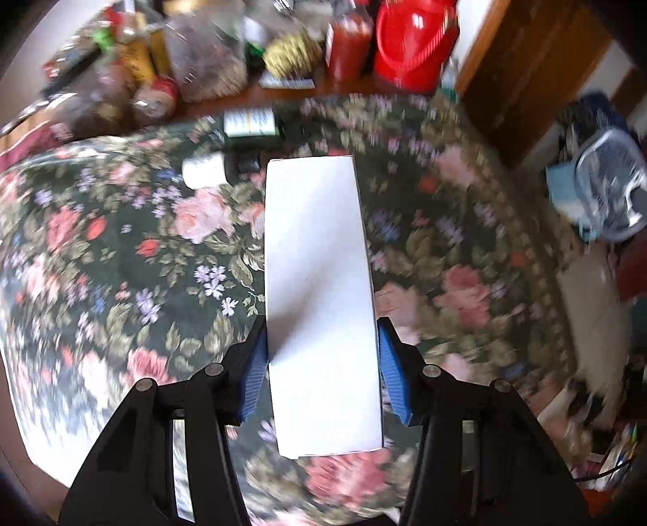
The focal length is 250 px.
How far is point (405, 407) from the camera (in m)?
0.068
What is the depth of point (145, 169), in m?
0.199
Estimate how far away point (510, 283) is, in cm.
18.9
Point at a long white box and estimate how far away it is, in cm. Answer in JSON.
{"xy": [320, 291], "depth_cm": 11.1}
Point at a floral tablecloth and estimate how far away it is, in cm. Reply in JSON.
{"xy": [121, 263], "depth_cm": 16.4}
